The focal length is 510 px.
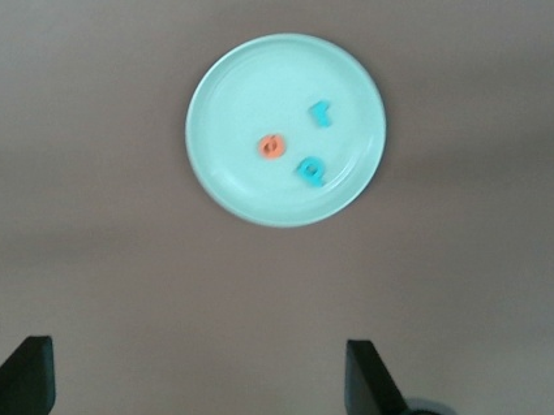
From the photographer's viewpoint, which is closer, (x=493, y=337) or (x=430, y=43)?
(x=430, y=43)

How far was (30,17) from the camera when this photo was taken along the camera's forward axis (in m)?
0.490

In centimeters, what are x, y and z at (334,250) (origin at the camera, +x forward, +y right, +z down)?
(58.5, 6.4, 4.8)

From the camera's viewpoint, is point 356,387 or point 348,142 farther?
point 348,142

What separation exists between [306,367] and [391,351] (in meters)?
0.105

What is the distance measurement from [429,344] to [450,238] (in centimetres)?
14.0

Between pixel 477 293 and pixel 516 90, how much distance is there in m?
0.232

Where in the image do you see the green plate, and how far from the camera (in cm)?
(235,116), 52.2 cm

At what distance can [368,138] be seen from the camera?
0.519 metres

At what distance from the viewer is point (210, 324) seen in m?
0.629

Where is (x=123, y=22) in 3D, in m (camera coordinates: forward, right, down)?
(0.491, -0.157, -0.189)

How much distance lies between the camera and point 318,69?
0.501 m

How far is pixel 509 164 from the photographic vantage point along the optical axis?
540 millimetres

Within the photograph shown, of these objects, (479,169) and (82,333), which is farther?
(82,333)

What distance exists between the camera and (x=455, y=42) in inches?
19.45

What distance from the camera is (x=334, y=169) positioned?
1.780 feet

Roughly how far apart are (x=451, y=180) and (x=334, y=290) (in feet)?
0.597

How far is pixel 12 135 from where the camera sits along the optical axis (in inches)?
21.25
